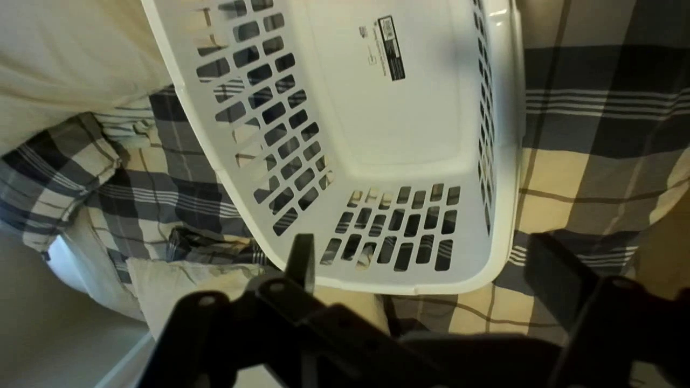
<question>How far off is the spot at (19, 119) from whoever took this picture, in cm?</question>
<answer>Roughly 87.0 cm.</answer>
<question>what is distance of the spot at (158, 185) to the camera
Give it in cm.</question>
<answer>That's 105.6 cm.</answer>
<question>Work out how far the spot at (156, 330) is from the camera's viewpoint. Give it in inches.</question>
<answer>The depth is 38.0 in.</answer>
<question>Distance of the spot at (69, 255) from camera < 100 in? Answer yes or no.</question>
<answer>yes</answer>
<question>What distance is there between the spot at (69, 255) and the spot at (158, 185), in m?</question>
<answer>Around 0.648 m.</answer>
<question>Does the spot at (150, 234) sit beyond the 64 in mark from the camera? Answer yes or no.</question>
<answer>no</answer>
